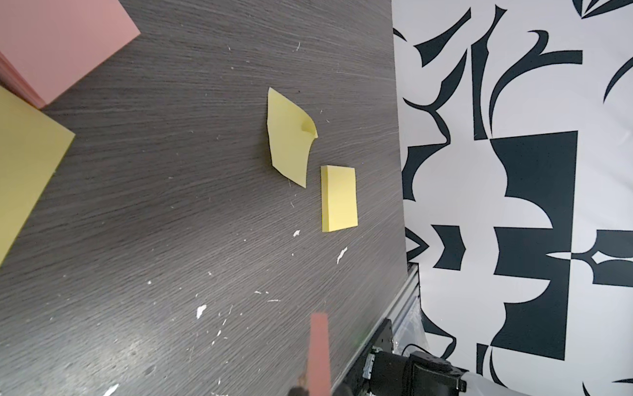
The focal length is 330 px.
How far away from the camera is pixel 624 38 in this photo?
53.3cm

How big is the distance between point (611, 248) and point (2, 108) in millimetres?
804

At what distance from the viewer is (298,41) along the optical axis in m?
0.366

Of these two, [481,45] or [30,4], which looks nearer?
[30,4]

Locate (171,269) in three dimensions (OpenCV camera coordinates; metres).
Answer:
(-0.102, 0.047, 0.225)

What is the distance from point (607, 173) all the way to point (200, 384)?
0.693m

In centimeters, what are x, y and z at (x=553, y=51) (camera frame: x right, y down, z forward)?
(40.5, -23.2, 58.2)

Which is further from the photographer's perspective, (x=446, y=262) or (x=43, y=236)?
(x=446, y=262)

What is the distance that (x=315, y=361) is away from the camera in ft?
0.325

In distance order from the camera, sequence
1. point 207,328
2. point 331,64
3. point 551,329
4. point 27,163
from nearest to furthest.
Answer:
point 27,163
point 207,328
point 331,64
point 551,329

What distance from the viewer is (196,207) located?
24.6 cm

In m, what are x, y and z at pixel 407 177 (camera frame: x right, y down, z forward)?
(0.206, -0.042, 0.748)

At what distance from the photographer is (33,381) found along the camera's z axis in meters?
0.158

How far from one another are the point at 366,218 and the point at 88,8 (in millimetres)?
415

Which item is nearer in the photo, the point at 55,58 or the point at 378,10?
the point at 55,58

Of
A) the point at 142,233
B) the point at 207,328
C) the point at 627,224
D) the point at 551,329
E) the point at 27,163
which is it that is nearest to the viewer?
the point at 27,163

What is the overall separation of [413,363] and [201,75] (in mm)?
433

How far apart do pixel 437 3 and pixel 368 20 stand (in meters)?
0.218

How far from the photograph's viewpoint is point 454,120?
0.679 metres

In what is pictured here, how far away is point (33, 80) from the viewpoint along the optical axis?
0.153m

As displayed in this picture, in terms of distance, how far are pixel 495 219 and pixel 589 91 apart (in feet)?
0.824

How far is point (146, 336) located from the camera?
0.685 feet

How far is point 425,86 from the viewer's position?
69.6 cm
